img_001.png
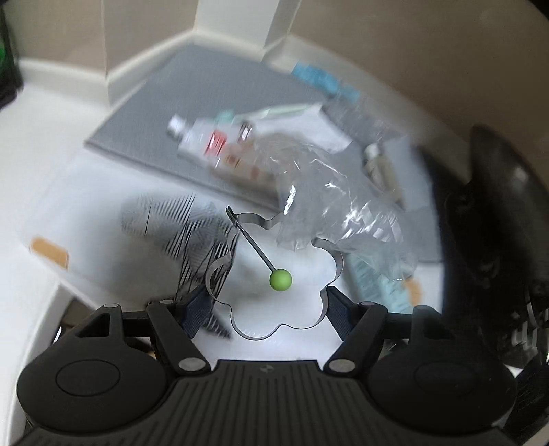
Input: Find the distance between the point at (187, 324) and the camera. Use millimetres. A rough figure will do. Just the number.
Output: 104
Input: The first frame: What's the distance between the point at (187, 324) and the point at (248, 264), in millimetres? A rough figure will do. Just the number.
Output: 123
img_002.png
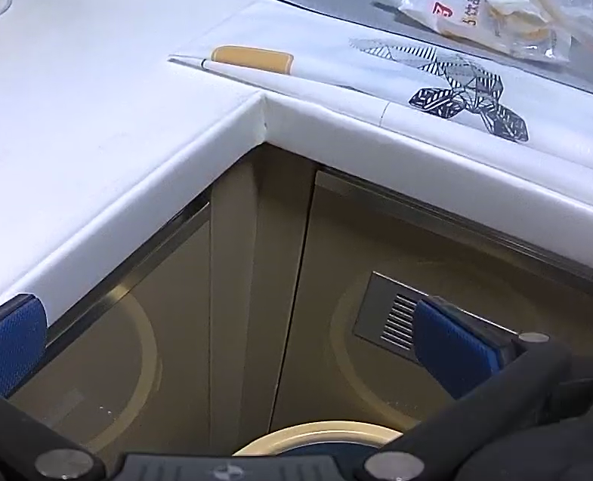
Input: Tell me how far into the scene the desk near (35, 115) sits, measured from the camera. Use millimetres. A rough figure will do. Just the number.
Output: 337
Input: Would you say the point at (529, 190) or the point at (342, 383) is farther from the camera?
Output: point at (342, 383)
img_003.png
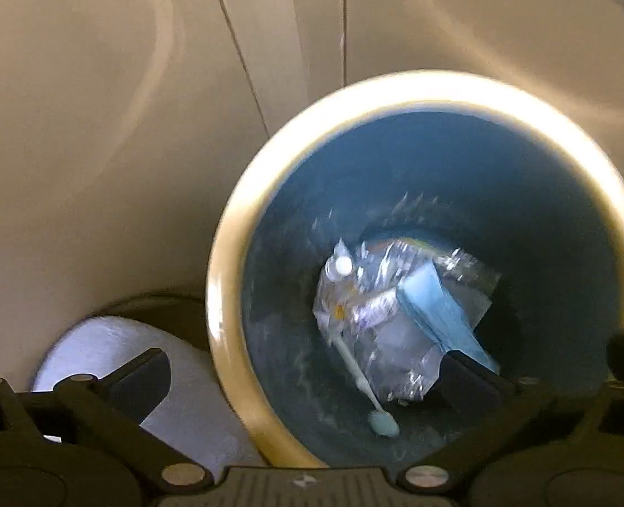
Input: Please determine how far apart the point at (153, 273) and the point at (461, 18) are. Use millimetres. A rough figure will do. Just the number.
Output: 299
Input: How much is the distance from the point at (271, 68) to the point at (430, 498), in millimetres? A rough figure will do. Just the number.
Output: 348
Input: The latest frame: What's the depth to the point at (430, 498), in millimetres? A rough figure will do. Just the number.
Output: 52
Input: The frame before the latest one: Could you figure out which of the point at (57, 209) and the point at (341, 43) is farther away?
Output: point at (341, 43)
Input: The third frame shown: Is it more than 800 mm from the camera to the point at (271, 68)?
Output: no
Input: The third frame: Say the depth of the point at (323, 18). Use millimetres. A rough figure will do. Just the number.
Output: 284
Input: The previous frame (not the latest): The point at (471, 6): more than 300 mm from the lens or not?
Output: yes
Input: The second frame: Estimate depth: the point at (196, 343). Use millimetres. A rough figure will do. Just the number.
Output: 476
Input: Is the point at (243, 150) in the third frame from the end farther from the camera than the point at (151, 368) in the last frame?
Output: yes
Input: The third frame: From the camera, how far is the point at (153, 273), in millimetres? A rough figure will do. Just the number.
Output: 324
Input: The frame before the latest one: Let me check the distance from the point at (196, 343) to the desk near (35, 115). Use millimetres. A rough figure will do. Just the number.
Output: 237
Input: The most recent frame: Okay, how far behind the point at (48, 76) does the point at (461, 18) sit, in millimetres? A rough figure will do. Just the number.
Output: 75
